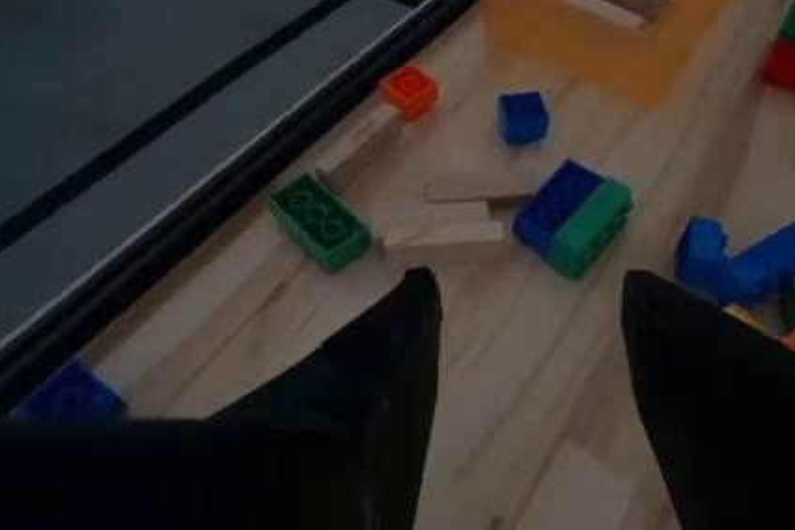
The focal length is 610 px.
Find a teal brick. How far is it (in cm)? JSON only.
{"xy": [594, 224], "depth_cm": 36.7}
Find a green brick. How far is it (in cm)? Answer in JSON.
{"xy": [312, 213], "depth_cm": 38.0}
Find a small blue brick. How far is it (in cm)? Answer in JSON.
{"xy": [523, 116], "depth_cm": 43.8}
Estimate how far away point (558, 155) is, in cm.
44.4
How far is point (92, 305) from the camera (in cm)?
33.5
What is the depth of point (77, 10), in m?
1.91
